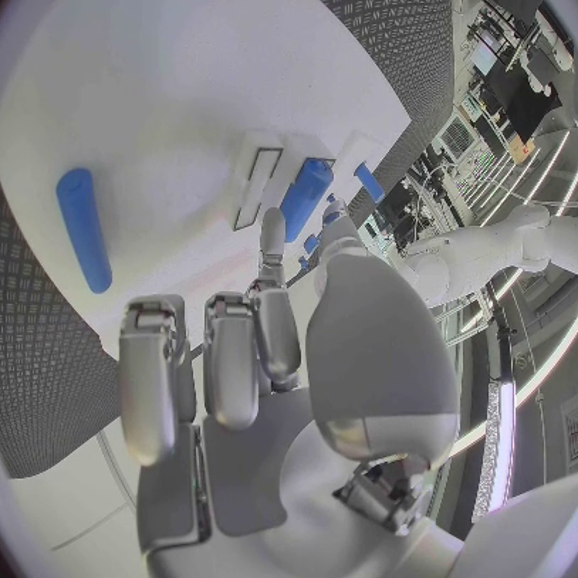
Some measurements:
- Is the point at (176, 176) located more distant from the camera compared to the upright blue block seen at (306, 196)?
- nope
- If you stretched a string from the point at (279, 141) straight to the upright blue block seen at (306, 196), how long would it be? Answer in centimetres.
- 3.8 cm
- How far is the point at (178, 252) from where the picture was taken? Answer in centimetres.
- 12.4 cm
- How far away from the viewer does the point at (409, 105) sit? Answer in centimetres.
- 17.8 cm
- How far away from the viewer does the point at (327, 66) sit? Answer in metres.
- 0.081 m
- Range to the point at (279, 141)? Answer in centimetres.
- 10.1 cm
